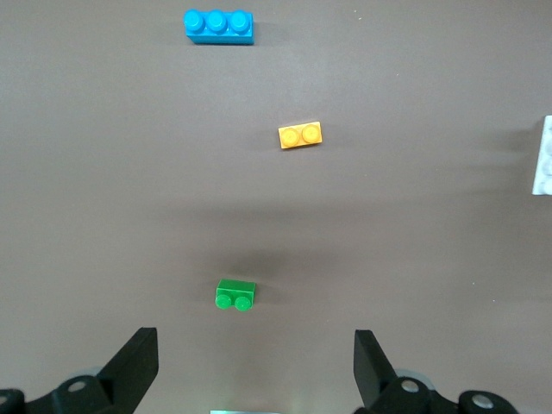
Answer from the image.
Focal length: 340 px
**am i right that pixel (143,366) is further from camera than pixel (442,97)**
nope

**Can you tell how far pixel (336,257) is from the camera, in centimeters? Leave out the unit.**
56.5

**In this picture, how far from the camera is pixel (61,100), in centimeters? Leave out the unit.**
51.0

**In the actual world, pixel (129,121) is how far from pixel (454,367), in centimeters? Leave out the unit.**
71.0

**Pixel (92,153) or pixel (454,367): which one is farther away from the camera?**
pixel (454,367)

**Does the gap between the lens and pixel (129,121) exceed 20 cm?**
yep

